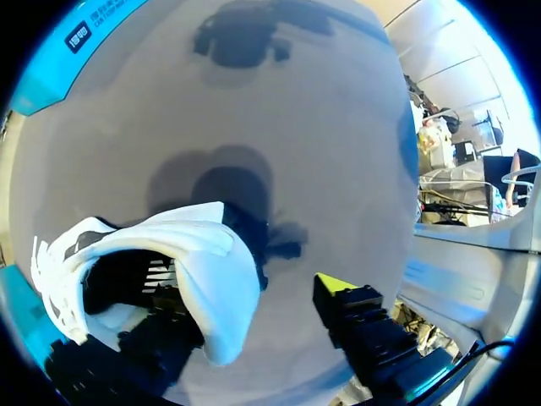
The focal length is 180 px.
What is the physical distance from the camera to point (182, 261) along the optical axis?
0.070 meters

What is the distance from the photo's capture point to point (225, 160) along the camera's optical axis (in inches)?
6.45

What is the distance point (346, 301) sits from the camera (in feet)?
0.238

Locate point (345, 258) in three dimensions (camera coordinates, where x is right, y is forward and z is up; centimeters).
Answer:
(9.1, 19.4, -6.1)

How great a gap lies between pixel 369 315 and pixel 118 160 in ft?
0.799

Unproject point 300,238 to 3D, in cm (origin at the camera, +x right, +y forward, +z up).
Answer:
(3.3, 18.1, -3.2)

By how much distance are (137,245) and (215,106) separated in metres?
0.153

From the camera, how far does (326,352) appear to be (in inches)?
7.73

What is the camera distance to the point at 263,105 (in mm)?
170

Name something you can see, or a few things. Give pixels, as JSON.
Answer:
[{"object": "white heel wall", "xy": [225, 314]}]

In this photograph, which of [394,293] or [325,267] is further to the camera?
[394,293]

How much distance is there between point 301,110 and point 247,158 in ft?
0.282

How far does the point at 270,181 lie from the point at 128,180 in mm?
150

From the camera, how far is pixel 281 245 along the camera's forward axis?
0.177 m

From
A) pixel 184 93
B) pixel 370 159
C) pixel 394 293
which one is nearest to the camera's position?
pixel 184 93

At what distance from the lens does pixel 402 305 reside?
128.9 cm

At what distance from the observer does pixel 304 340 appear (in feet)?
0.614

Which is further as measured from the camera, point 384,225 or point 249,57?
point 384,225
